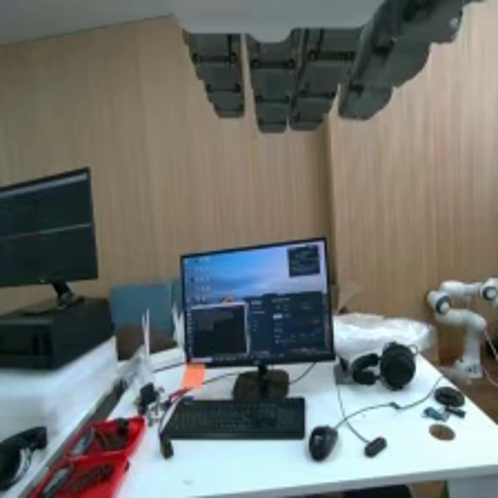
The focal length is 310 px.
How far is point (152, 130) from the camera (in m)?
2.831
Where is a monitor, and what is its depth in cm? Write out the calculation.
Pixel: (259, 305)
Edge pixels: (183, 310), (329, 298)
Apparent size = √((329 − 183)² + (310 − 298)²) = 146 px
Real size ≈ 53.5 cm
Depth = focal length × real size / apparent size = 310 × 53.5 / 146 = 113.6 cm
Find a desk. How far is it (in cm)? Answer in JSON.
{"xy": [365, 456], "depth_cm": 76.9}
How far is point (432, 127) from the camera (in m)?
2.529
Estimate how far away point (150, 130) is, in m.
2.832
